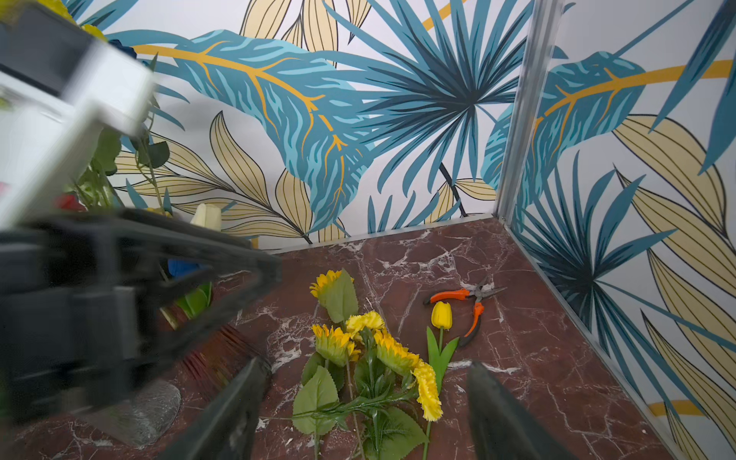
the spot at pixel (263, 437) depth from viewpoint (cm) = 40.2
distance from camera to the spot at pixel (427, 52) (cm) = 49.8
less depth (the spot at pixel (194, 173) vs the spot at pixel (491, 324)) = spot at pixel (491, 324)
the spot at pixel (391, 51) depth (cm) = 49.4
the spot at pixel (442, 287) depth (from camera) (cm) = 55.0
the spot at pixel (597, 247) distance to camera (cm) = 44.2
